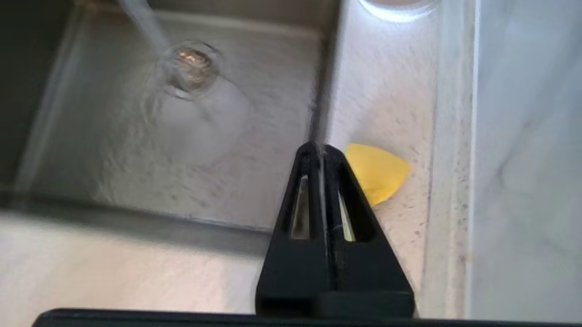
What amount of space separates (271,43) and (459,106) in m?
0.384

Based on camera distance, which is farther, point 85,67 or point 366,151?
point 85,67

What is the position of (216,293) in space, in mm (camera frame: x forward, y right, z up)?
(256, -68, -112)

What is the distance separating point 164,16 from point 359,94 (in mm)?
432

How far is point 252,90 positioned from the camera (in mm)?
523

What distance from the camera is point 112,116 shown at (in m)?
0.510

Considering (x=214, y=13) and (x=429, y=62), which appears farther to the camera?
(x=214, y=13)

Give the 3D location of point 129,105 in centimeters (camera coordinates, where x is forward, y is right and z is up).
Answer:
(51.4, -29.3, 11.0)

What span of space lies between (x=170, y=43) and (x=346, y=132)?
425 mm

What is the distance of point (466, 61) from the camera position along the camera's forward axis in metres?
0.258

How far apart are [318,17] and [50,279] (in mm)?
487

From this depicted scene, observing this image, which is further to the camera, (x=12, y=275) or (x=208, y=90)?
(x=208, y=90)

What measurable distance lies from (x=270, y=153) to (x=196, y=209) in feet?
0.503

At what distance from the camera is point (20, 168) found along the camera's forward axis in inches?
18.68

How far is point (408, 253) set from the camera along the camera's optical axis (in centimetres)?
26.6

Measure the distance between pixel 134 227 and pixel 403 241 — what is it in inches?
15.36

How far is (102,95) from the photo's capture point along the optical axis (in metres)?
0.516

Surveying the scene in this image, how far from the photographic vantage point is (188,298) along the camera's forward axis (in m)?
0.255

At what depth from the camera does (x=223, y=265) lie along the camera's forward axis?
26.1 cm

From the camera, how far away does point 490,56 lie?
238mm

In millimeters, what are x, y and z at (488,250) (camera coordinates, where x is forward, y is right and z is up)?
(211, 142, -61)
